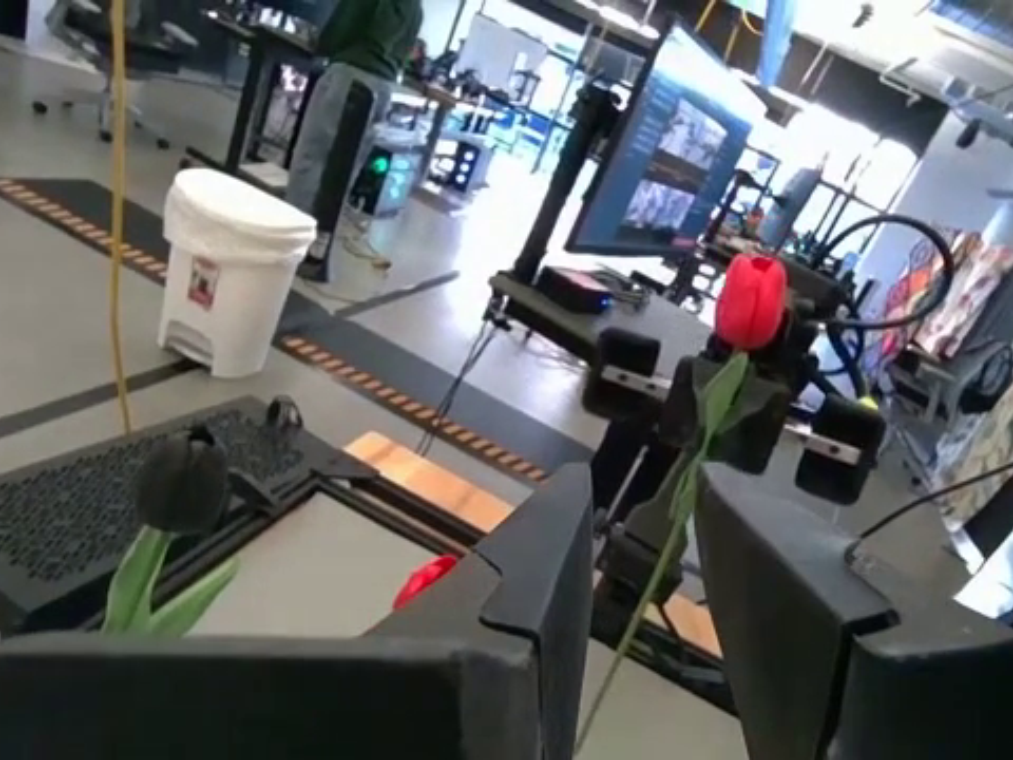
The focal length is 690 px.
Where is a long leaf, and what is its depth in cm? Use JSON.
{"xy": [140, 566], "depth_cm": 29.1}
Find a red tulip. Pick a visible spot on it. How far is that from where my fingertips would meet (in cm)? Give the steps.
Where the fingertips would meet: pixel (643, 506), depth ≈ 11.0 cm
Red tulip: pixel (750, 309), depth ≈ 33.7 cm
Ahead = object depth - fingertip depth = 33.7 - 11.0 = 22.7 cm
Right of the fingertips ≈ 7.4 cm
Down from the fingertips ≈ -5.7 cm
Total distance = √(ahead² + right² + down²) = √(22.7² + 7.4² + (-5.7)²) = 24.5 cm
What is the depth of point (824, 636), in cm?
6.3
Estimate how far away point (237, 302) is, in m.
2.264
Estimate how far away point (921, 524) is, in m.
4.028
